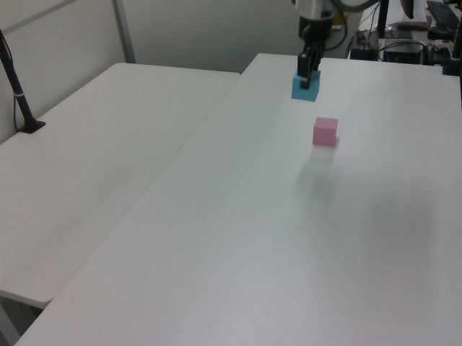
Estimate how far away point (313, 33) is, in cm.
99.9
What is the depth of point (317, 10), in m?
0.96
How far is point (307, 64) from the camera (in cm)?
102.0
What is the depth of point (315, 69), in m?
1.12
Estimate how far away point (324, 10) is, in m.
0.96
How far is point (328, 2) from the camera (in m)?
0.95
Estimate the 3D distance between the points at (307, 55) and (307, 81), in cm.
7.5
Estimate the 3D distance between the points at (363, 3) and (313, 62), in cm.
22.6
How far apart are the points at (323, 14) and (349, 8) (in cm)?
11.7
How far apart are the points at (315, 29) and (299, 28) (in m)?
0.04
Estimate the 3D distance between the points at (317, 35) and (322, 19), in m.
0.04
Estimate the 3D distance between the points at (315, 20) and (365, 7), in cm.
15.5
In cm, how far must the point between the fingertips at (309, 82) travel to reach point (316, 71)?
3.6
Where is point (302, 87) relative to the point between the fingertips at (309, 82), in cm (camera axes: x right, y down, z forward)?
-2.1, 1.9, -3.0
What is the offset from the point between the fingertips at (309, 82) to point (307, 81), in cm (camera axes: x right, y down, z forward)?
-1.3, 0.6, -4.6
